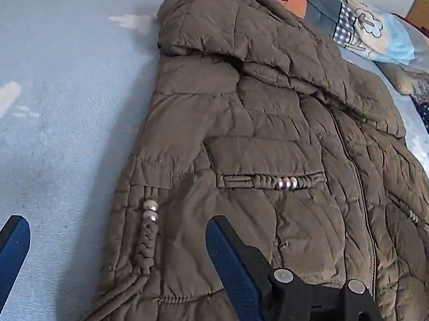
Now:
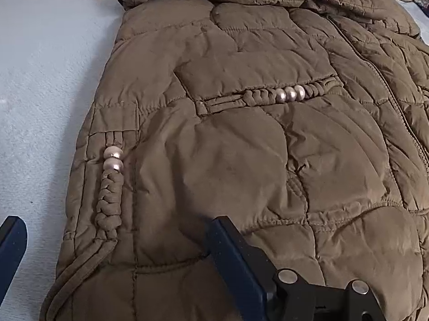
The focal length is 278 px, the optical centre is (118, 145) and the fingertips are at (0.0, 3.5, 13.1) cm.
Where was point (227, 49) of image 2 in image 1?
[246, 131]
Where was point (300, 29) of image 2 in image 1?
[305, 120]
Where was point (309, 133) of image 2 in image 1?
[293, 220]
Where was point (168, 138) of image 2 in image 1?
[196, 203]
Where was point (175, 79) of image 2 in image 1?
[203, 150]
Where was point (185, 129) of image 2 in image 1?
[209, 198]
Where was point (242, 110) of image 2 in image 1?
[250, 191]
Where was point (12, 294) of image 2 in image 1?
[41, 303]
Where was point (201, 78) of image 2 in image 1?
[225, 155]
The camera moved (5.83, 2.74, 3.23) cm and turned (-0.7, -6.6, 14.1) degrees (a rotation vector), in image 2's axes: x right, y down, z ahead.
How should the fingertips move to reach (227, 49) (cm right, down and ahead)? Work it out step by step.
Match in image 1: (246, 131)
Lens distortion: significant, but it mostly cancels in the depth
Without the rotation = (246, 131) rotated by (0.7, 6.6, -14.1) degrees = (279, 90)
Shift in x = 279 - 227 = 52 px
Pixels from centre = 279 - 118 = 161 px
Depth = (focal length * move right - pixels from centre * move ahead) / shift = (278 * 5.83 - 161 * 3.23) / 52 = (1620.74 - 520.03) / 52 = 1100.71 / 52 = 21.2 cm
Right of the camera: about 9.1 cm
Down from the camera: about -8.1 cm
Offset = (right, down, depth) - fingertips = (9.1, -8.1, 21.2) - (0.0, 3.5, 13.1) = (9.1, -11.6, 8.1) cm
Would the fingertips close on that exact spot? no
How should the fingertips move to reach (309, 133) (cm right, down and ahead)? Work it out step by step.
Match in image 1: (293, 220)
Lens distortion: too large to triangulate
Depth by eye: about 14.1 cm
Right of the camera: about 11.7 cm
Down from the camera: about -0.7 cm
Offset = (right, down, depth) - fingertips = (11.7, -0.7, 14.1) - (0.0, 3.5, 13.1) = (11.7, -4.2, 1.0) cm
Would the fingertips close on that exact spot? no
